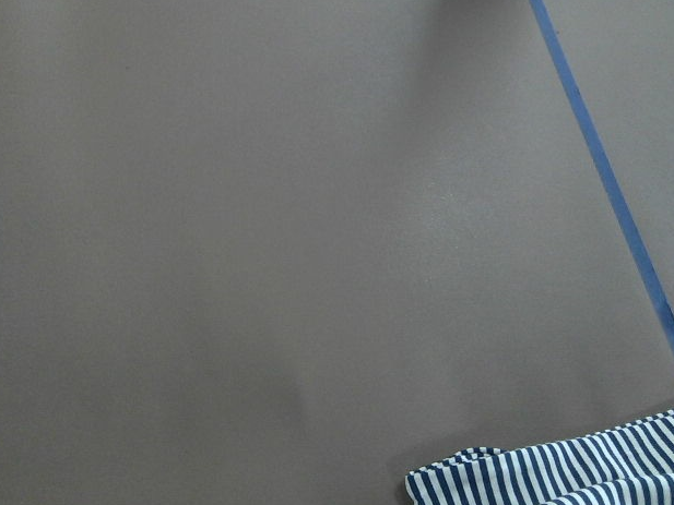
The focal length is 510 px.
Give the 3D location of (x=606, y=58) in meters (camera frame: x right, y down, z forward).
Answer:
(0.185, -0.133, 0.349)

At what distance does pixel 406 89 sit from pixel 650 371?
21.3cm

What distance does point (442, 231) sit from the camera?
28.9cm

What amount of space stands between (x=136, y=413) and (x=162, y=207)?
10.7 cm

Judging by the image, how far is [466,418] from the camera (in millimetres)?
253

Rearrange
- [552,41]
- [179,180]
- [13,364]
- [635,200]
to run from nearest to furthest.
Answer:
[13,364]
[179,180]
[635,200]
[552,41]

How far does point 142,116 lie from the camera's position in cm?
29.4

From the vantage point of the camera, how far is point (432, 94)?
0.321 meters

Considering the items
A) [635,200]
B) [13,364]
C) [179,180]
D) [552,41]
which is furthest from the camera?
[552,41]

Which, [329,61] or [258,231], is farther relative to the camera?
[329,61]

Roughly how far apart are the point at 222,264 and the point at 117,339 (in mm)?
63

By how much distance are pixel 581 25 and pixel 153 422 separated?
371 mm

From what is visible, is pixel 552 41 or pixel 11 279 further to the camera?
pixel 552 41

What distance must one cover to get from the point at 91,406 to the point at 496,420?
0.196 meters

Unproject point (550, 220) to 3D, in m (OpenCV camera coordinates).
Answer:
(0.125, -0.019, 0.299)

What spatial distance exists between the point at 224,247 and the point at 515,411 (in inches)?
6.79

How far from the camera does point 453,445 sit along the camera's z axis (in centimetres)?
24.8

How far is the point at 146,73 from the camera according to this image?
0.999ft

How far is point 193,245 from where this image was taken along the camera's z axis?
26.9cm

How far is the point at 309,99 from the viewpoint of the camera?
30.9cm

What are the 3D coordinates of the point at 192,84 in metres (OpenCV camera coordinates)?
(-0.086, -0.101, 0.305)

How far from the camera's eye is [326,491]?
234 mm

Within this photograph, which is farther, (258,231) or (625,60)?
(625,60)
